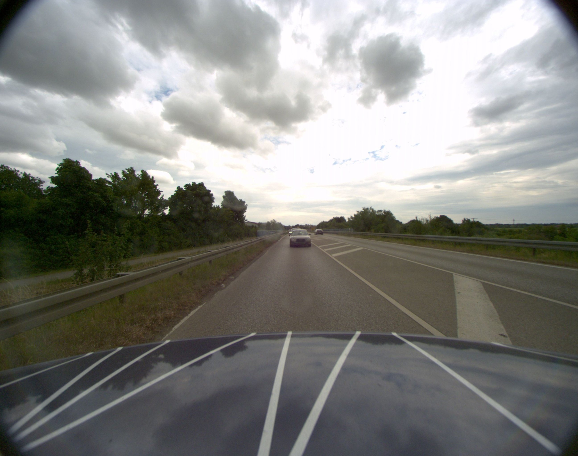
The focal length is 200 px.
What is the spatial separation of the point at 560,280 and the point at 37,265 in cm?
2281

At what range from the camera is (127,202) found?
1741cm

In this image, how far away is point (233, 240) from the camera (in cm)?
2753

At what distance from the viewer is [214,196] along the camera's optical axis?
916 inches

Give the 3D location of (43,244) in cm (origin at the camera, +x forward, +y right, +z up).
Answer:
(1242, -1507, -84)

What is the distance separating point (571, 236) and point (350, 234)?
27.4 metres

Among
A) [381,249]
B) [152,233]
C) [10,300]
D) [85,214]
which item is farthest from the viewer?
[152,233]

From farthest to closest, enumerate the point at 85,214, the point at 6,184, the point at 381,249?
1. the point at 6,184
2. the point at 85,214
3. the point at 381,249

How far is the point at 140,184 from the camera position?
1902 centimetres

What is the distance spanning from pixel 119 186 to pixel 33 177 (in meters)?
13.5

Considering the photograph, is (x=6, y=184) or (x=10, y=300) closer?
(x=10, y=300)

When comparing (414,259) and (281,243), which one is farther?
(281,243)

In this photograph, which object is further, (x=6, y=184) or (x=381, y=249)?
(x=6, y=184)

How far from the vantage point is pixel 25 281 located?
1043 cm

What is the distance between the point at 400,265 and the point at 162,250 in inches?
759

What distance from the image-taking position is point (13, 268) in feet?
35.4

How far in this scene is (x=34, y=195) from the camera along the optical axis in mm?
21671

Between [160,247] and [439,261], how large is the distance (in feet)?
67.6

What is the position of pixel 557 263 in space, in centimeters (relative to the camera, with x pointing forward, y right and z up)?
(727, 958, -117)

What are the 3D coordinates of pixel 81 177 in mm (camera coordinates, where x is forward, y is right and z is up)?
(13636, -14043, 3536)

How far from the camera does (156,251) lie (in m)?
18.2

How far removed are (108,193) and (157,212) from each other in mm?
4942

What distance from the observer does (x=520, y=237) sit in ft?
165
